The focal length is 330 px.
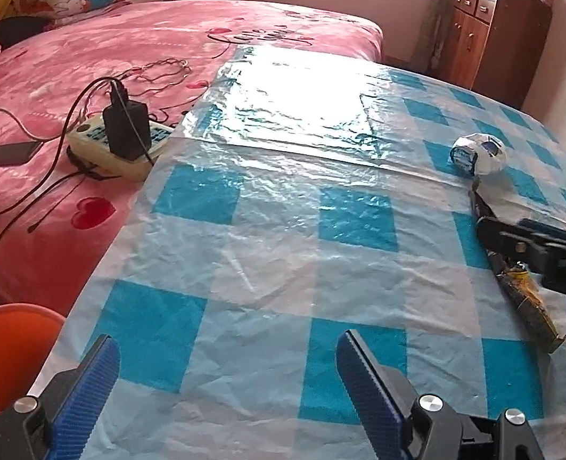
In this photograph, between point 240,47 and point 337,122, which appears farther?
point 240,47

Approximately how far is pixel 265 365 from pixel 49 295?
0.285 m

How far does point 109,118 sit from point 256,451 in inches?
14.05

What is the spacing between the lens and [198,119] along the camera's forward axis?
0.972 feet

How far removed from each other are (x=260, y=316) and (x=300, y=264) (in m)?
0.042

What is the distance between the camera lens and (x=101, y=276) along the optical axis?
0.557 ft

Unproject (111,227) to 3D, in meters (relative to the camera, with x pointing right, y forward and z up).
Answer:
(-0.175, 0.303, 0.004)

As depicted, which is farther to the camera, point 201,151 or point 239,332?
point 201,151

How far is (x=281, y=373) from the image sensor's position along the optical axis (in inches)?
5.77

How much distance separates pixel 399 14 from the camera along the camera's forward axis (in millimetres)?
1992

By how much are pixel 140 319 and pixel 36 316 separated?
146 mm

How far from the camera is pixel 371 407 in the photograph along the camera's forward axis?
82mm

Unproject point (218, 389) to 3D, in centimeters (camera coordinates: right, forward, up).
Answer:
(-2.8, 13.7, -7.4)

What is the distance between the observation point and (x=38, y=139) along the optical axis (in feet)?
1.451

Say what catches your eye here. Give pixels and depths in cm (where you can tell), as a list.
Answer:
- wrapper [527, 302]
- wooden cabinet [492, 37]
- phone [8, 155]: 40.4 cm
- charger [120, 137]: 33.9 cm
- pink bed [125, 63]: 68.0 cm
- white packet [478, 153]: 27.5 cm

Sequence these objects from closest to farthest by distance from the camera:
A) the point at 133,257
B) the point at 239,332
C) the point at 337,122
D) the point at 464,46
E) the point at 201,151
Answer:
the point at 239,332 < the point at 133,257 < the point at 201,151 < the point at 337,122 < the point at 464,46

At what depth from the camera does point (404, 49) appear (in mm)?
2177

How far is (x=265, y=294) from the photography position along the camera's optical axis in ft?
0.577
